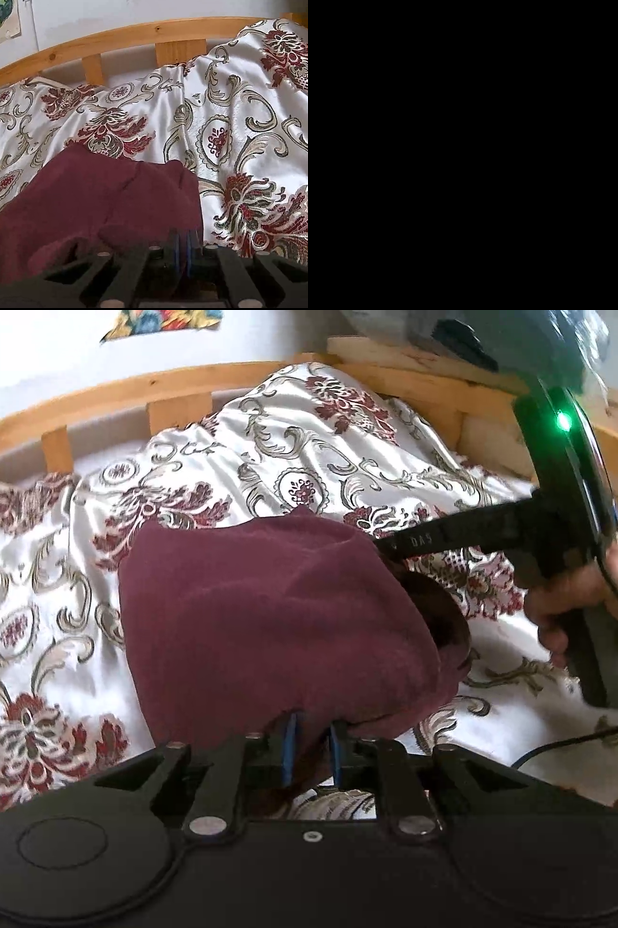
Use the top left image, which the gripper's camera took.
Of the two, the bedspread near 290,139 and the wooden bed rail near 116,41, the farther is the wooden bed rail.
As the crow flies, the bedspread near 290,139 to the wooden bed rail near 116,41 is 458 millimetres.
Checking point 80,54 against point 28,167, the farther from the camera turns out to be point 80,54.
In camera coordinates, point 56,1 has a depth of 535 millimetres.
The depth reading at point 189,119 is 333 millimetres.
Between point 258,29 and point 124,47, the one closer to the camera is point 258,29.
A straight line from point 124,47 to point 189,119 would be 314 millimetres long.
